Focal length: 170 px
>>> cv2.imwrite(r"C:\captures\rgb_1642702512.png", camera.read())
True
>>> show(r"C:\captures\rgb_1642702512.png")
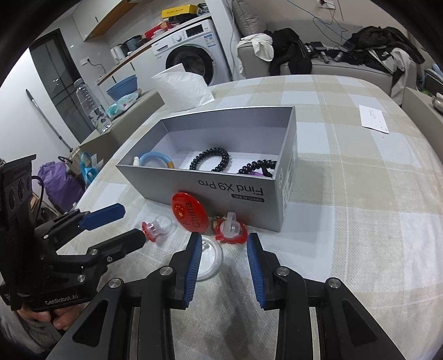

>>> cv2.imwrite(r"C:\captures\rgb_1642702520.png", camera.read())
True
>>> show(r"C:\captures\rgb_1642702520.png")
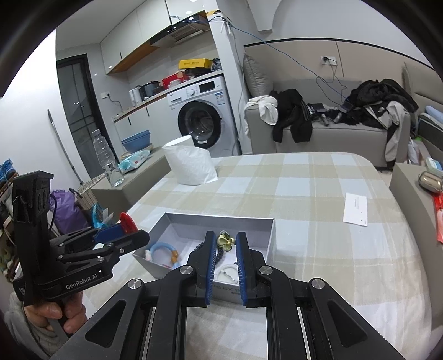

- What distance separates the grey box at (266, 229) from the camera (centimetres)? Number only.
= 21.6
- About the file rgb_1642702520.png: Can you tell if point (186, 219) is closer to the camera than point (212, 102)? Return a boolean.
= True
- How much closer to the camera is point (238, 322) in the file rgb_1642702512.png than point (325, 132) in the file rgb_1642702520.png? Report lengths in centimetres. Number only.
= 85.5
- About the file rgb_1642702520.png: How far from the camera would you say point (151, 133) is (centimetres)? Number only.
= 178.7
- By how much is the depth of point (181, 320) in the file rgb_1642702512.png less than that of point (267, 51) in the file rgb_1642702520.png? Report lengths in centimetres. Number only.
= 117.0
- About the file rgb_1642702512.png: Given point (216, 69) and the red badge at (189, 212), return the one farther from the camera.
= point (216, 69)
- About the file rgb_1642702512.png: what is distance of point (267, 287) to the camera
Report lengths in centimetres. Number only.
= 6.4
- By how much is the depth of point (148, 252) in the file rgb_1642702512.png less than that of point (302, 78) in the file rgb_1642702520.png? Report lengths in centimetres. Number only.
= 114.6
